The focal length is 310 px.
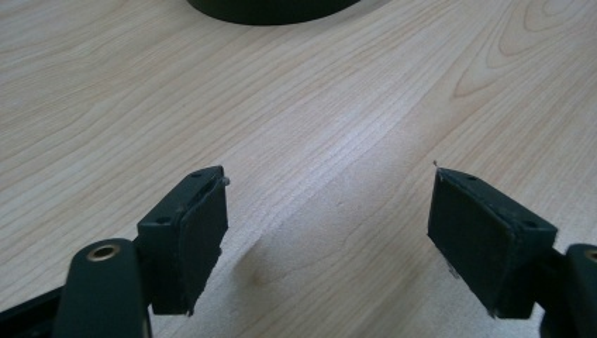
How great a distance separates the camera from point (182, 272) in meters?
0.068

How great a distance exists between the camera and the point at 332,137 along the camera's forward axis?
14.2 centimetres

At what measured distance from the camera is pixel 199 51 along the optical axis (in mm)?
183

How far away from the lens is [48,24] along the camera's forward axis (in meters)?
0.207

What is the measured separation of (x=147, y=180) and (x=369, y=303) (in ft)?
0.342

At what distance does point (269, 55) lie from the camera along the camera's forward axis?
17.7cm

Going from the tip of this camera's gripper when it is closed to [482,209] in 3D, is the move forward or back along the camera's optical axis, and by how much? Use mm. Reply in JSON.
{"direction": "back", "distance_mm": 41}

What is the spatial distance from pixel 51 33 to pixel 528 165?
0.285m

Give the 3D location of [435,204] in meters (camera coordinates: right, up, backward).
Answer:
(0.041, -0.011, -0.091)

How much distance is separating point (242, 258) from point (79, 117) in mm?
120

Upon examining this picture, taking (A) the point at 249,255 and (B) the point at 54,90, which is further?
(B) the point at 54,90

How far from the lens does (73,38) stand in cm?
19.7

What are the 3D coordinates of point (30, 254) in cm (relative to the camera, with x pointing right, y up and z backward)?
(-10.5, -3.3, -11.9)

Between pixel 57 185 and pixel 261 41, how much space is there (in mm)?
130

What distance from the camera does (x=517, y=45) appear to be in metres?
0.169

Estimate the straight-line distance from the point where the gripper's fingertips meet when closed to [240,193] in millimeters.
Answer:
37

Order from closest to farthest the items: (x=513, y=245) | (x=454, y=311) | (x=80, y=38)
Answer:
(x=513, y=245)
(x=454, y=311)
(x=80, y=38)

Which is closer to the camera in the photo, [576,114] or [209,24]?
[576,114]

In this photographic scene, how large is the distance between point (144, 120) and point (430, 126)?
0.140 m

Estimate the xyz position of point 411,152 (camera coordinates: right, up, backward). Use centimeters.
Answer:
(5.0, 0.7, -13.5)

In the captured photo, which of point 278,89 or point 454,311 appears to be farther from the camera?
point 278,89

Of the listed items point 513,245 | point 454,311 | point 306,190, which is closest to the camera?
point 513,245

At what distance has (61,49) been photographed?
19.0 centimetres

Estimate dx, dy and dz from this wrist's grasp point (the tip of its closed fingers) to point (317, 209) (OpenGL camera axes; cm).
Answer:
(-0.2, -0.8, -0.9)

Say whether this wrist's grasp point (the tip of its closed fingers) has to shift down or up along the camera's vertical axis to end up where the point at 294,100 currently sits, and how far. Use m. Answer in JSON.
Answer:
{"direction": "up", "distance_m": 0.042}

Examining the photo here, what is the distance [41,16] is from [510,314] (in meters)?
0.303

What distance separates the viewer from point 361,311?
0.101m
